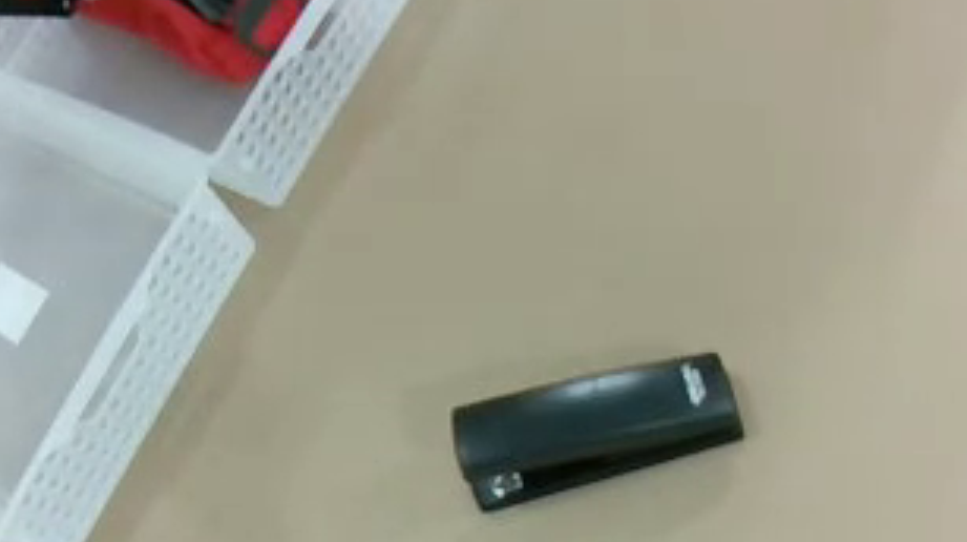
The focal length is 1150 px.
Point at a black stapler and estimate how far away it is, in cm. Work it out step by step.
Location: (530, 445)
Opposite edges: (461, 463), (728, 386)
Size in the image = √((728 − 461)² + (463 − 386)²) = 278 px
True size ≈ 11.2 cm
Depth = focal length × true size / size in the image = 1150 × 11.2 / 278 = 46.3 cm
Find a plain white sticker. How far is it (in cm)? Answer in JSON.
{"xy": [11, 297], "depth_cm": 65.1}
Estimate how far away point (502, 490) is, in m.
0.488
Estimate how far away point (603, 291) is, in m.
0.511
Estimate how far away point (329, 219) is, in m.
0.582
